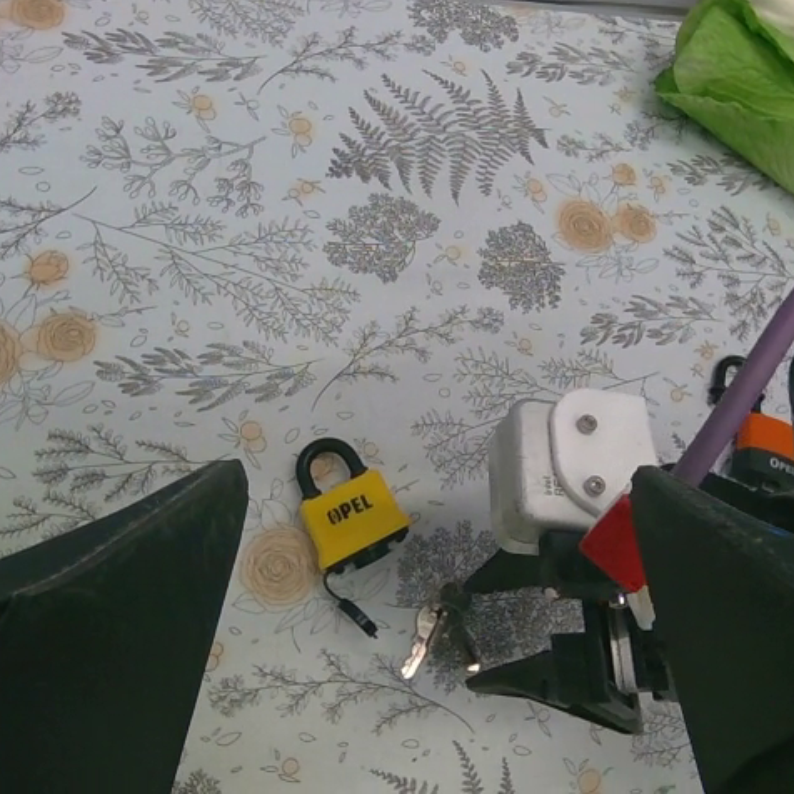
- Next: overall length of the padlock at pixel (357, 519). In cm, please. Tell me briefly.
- The overall length of the padlock at pixel (357, 519) works out to 6.7 centimeters.
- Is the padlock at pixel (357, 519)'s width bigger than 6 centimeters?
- no
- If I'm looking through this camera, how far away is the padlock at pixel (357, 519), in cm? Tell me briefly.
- The camera is separated from the padlock at pixel (357, 519) by 31.9 centimeters.
